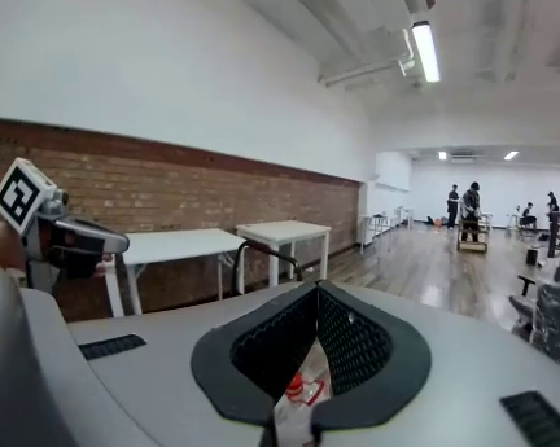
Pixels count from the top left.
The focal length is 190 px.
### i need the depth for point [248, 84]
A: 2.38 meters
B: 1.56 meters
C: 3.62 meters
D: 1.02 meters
B

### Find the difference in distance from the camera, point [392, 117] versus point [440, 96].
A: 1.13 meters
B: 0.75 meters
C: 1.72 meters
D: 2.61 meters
B

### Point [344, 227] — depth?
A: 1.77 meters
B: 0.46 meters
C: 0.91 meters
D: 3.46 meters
D

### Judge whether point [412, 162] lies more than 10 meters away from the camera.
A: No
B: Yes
A

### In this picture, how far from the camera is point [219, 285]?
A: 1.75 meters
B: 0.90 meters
A

